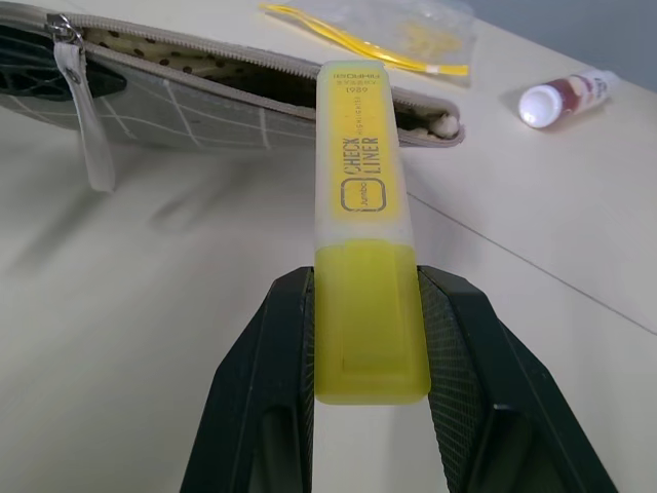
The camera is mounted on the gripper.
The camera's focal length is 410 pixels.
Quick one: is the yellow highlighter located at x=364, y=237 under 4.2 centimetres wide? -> yes
